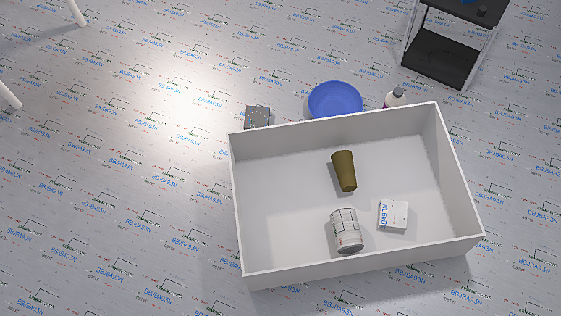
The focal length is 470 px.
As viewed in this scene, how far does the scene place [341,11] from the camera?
1.72m

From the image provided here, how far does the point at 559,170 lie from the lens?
1401 millimetres

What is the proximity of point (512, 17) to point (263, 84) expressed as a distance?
36.82 inches

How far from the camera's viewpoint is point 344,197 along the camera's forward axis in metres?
1.38

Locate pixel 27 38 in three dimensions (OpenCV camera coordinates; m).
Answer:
(-0.910, -0.430, 1.712)

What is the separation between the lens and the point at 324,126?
1.35m

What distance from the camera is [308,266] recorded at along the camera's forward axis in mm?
1135

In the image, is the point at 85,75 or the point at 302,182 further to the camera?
the point at 85,75

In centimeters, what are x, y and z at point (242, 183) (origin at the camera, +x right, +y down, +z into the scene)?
(-11.5, 7.5, 141.7)

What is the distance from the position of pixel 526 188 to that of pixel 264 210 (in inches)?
30.46

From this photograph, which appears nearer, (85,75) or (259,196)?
(259,196)

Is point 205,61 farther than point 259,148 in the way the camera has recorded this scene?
Yes

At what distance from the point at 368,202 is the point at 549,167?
0.56 metres

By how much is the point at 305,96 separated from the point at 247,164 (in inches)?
12.06

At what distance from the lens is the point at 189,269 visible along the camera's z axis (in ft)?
4.29

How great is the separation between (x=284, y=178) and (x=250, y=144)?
0.15 meters

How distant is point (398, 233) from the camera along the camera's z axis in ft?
4.36

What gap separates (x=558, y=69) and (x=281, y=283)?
1168 millimetres

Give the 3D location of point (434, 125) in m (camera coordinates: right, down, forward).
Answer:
(0.444, -0.095, 1.352)

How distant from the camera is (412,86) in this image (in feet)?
5.11

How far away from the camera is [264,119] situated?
1.49 m
